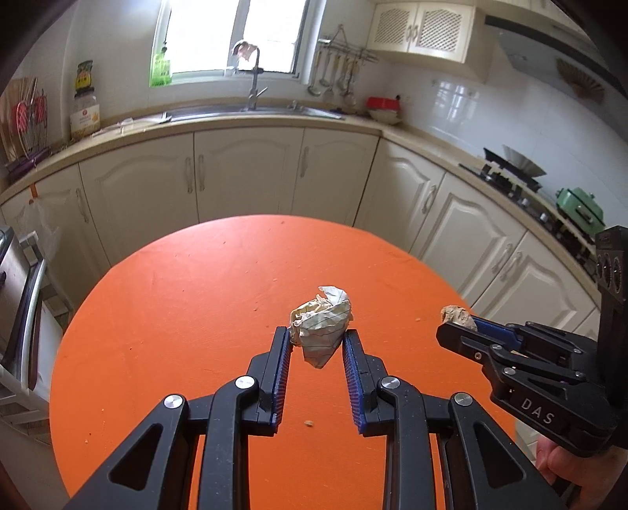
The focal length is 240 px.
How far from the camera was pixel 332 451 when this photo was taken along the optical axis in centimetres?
19.6

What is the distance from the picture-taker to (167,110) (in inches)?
35.41

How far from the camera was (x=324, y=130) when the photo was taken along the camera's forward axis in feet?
3.11

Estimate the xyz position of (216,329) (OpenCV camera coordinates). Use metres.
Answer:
(-0.117, 0.065, 0.272)

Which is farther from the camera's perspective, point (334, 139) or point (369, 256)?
point (334, 139)

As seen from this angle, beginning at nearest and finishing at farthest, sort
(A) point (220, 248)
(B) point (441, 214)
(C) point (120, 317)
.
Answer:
(C) point (120, 317) < (A) point (220, 248) < (B) point (441, 214)

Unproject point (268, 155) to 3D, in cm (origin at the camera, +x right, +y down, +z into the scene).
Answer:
(-18.9, -48.1, 90.5)

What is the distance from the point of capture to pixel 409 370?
0.28 metres

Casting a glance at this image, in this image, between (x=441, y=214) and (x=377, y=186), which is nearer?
(x=441, y=214)

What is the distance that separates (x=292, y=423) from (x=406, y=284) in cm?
27.7

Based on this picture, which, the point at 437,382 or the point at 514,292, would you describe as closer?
the point at 437,382

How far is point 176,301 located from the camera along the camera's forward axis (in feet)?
0.94

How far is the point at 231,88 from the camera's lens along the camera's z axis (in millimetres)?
1005

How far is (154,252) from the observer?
33.9cm

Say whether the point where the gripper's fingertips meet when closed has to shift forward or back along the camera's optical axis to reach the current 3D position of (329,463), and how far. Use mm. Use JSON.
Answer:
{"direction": "forward", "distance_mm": 56}

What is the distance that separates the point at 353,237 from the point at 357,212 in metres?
1.04

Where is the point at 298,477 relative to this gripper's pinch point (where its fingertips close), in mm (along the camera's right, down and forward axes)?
(-16, 153, 43)

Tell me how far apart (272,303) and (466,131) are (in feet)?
5.17

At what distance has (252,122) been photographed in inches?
30.25

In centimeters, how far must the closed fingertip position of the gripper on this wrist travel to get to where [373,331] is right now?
19.8

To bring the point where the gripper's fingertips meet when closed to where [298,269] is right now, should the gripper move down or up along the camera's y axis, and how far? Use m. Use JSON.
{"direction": "up", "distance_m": 0.043}

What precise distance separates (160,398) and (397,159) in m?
1.25

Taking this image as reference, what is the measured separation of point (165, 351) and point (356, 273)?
29.3 centimetres

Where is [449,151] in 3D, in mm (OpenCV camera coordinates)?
(819, -754, 1219)

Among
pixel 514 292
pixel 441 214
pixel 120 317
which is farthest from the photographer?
pixel 441 214

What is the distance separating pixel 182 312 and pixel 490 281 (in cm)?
105.9

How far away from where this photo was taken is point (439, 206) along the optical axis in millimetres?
972
